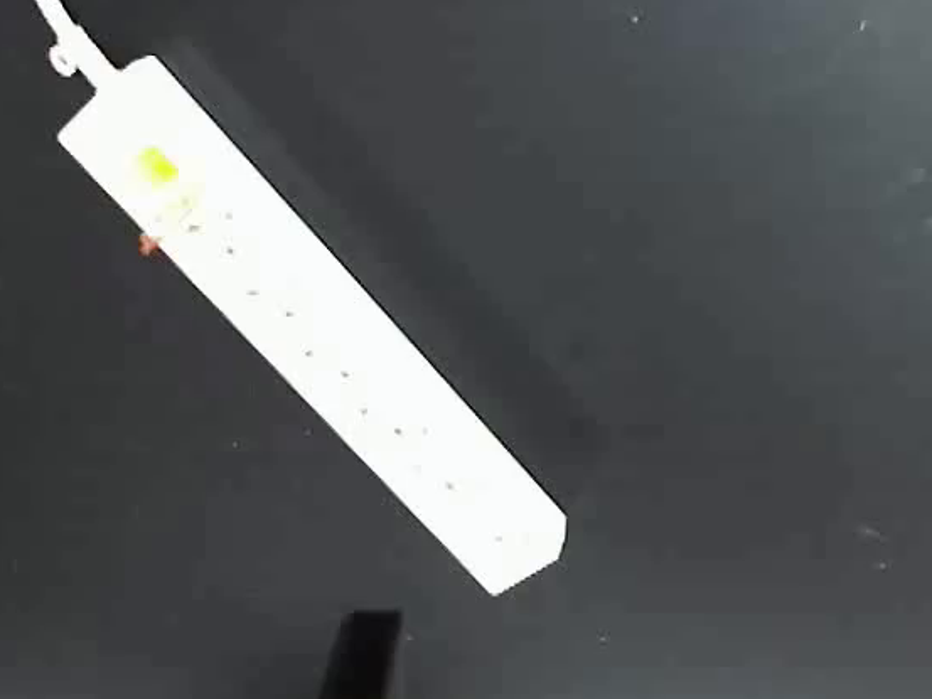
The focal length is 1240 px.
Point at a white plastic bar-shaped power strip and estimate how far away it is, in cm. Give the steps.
Pixel: (145, 142)
Edge pixels: (99, 90), (538, 568)
Span in pixels = √((538 − 99)² + (568 − 90)²) = 649 px
Physical span ≈ 33.3 cm
Distance = focal length × physical span ÷ span in pixels = 1240 × 33.3 ÷ 649 = 63.6 cm
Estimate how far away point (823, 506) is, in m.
0.688
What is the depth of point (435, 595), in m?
0.758
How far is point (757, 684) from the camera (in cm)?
76.7
